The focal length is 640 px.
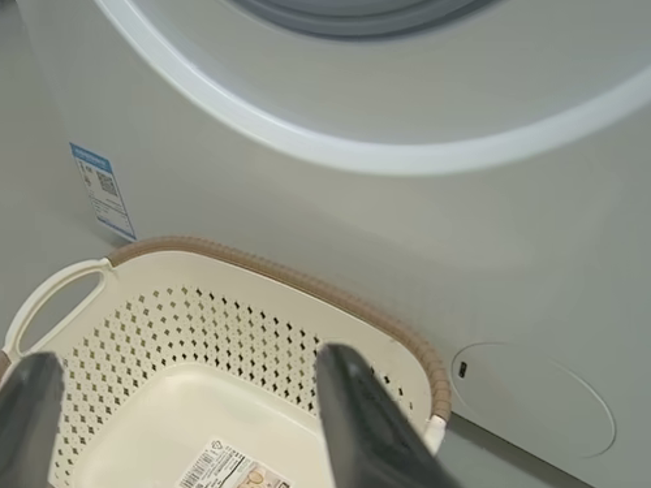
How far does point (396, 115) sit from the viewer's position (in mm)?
396

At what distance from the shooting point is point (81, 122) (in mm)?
563

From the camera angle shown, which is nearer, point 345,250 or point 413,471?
point 413,471

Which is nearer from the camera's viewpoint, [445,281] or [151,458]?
[445,281]

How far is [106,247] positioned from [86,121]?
18.5 cm

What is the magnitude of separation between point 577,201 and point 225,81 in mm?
244

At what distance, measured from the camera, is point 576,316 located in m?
0.38

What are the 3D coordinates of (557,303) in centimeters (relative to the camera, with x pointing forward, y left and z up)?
(38.6, -12.6, -3.4)

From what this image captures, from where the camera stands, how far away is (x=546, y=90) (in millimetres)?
334

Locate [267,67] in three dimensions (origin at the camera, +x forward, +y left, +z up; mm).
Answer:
(429, 39, 117)

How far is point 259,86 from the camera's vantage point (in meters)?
0.44

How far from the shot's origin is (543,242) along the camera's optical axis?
0.37 m

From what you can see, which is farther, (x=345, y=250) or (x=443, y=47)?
(x=345, y=250)

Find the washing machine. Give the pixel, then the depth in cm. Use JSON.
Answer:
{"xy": [594, 207], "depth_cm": 33.6}

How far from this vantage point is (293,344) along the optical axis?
1.650 ft

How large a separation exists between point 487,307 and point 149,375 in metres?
0.30

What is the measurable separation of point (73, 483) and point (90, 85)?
334mm

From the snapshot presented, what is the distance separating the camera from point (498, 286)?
1.323ft
